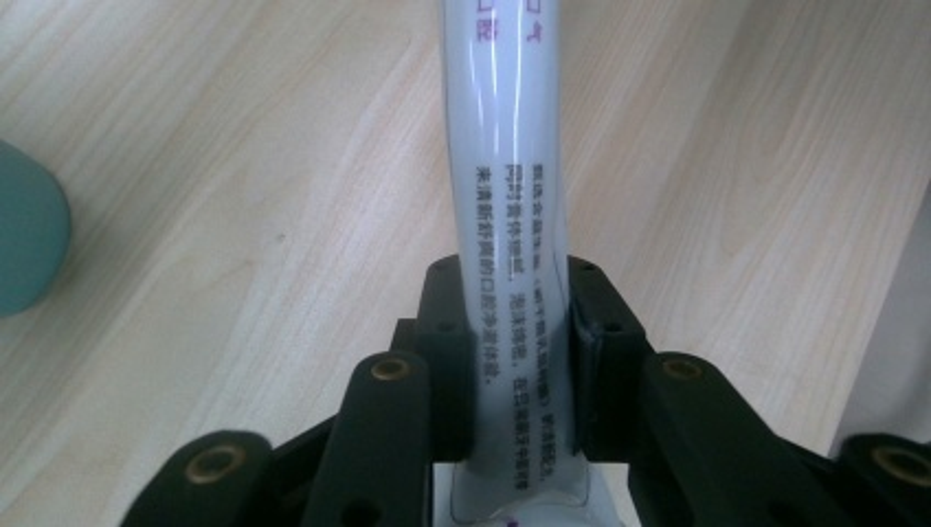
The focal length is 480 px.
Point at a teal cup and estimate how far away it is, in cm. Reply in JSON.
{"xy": [34, 203], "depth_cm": 16.1}
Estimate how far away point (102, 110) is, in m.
0.185
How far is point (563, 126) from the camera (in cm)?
20.3
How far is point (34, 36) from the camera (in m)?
0.186
